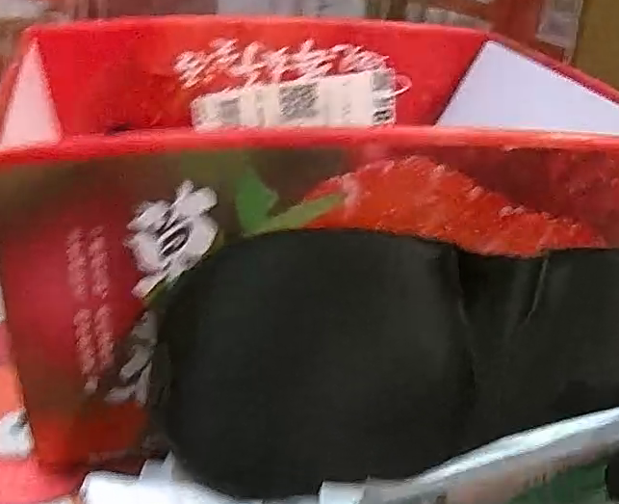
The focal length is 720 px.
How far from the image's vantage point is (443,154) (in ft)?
0.82

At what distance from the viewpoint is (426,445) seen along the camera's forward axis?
0.734 ft

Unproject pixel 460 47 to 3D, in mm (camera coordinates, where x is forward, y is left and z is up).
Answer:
(482, -101, 144)

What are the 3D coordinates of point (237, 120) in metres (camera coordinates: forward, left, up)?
(0.459, 0.047, 0.084)

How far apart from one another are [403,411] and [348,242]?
0.06 meters

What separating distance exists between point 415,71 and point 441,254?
0.886 ft

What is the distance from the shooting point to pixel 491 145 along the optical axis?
0.835ft

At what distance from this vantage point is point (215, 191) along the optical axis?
0.23 metres

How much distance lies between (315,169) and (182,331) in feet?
0.23

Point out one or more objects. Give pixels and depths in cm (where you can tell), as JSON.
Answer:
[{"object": "red strawberry box", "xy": [365, 197], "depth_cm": 25.0}, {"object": "silver-white pouch", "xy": [507, 468]}, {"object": "black sleep mask", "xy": [412, 370], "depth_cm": 22.5}]

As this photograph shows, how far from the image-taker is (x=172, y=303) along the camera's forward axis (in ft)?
0.80

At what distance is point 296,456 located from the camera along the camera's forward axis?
220 millimetres

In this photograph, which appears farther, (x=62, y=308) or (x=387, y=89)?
(x=387, y=89)

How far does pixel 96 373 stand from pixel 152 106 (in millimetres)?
231

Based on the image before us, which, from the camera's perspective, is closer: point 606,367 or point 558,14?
point 606,367

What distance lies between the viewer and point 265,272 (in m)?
0.23

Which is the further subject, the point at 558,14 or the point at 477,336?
the point at 558,14

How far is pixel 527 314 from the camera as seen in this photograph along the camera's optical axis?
0.24m
